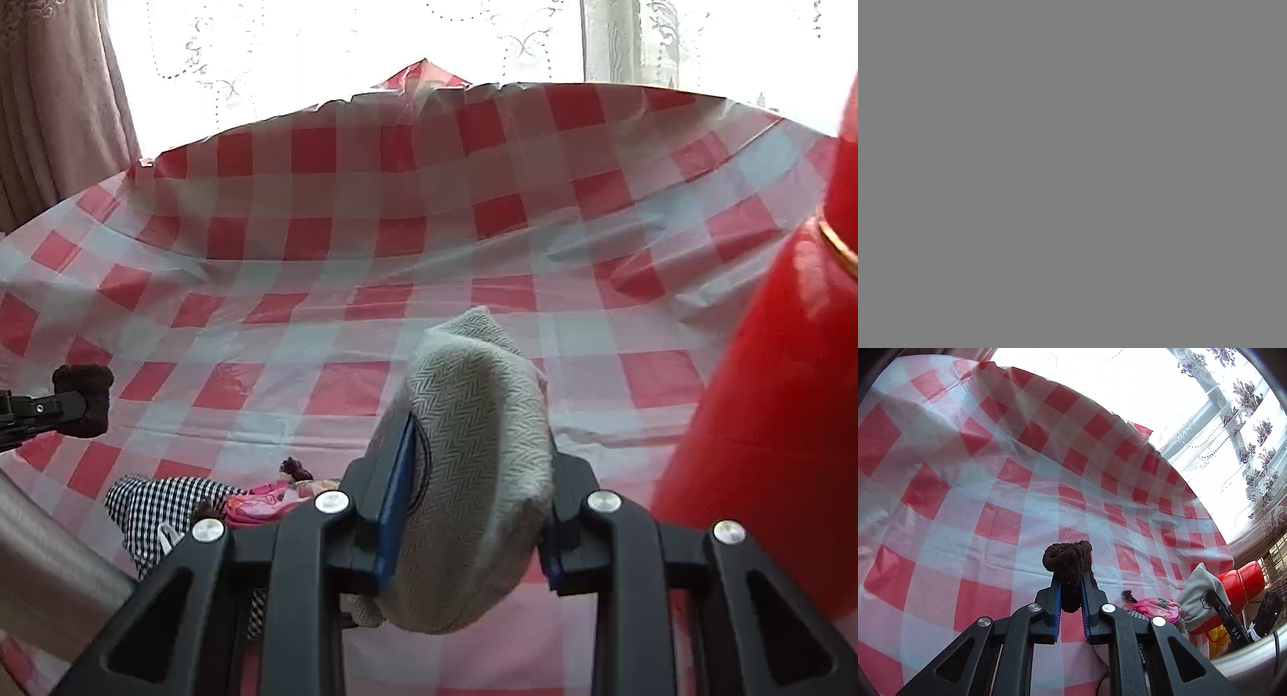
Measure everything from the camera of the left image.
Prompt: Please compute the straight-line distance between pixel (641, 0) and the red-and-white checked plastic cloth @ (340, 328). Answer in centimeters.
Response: around 51.3 cm

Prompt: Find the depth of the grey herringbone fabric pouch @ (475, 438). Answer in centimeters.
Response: around 10.0 cm

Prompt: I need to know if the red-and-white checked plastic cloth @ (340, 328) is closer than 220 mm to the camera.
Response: no

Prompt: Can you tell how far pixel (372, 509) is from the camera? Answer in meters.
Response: around 0.081 m

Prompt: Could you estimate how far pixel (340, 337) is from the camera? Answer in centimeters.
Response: around 35.1 cm

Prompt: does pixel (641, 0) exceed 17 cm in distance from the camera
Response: yes

